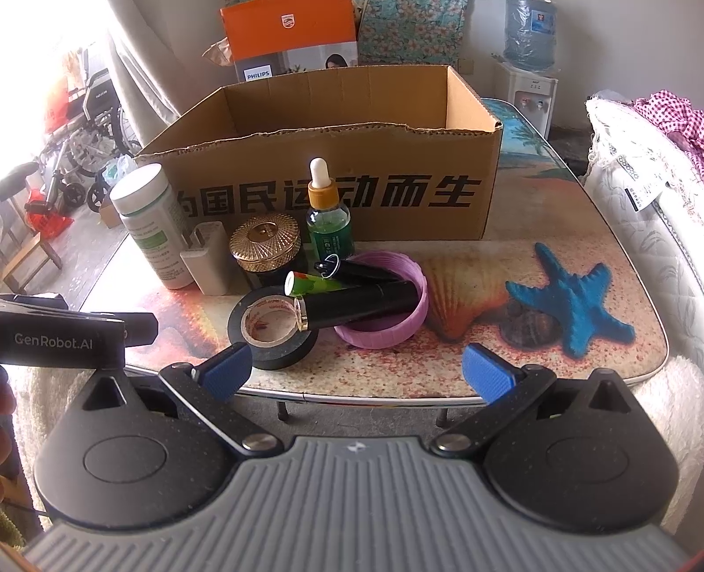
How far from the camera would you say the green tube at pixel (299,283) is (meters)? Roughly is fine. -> about 0.21 m
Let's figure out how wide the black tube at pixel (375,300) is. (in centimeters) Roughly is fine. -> about 2 cm
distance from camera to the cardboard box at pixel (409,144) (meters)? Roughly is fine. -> about 0.22 m
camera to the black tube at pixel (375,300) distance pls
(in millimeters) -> about 216 mm
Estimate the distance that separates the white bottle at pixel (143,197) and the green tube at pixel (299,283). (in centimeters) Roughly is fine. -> about 15 cm
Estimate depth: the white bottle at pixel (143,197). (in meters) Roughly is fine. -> about 0.22 m
